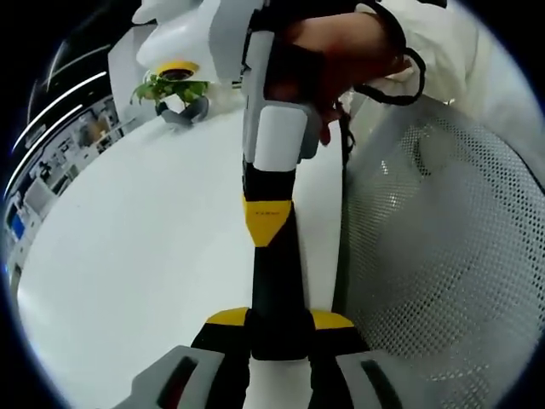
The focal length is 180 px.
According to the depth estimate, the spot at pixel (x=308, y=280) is 13.9 centimeters from the camera.
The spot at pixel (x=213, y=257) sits 15.7 centimeters from the camera.
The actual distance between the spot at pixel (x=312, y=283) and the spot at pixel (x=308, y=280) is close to 0.4 centimeters.
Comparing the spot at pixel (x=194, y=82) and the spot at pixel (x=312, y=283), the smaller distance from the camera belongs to the spot at pixel (x=312, y=283).
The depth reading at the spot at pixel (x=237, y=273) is 14.6 centimeters.
